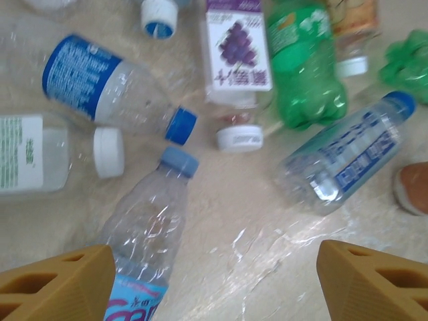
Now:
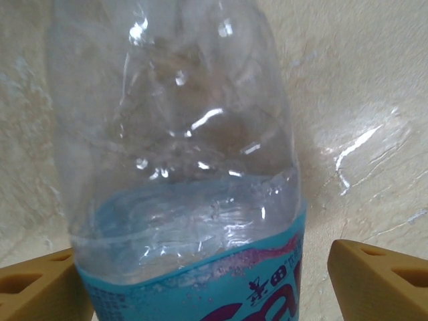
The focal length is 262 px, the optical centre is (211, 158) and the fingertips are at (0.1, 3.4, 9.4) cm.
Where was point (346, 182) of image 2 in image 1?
[240, 254]
